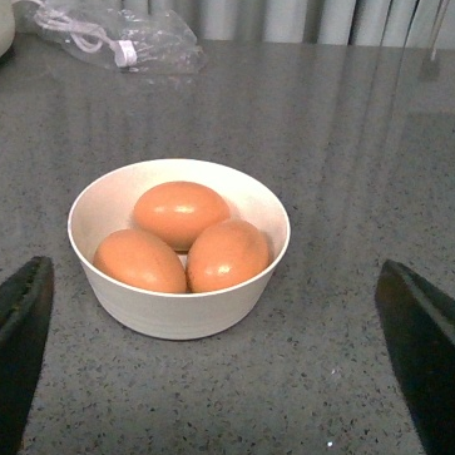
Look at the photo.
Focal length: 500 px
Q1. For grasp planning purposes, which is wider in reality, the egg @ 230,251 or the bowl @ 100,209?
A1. bowl

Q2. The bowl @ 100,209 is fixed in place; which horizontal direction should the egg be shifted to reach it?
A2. left

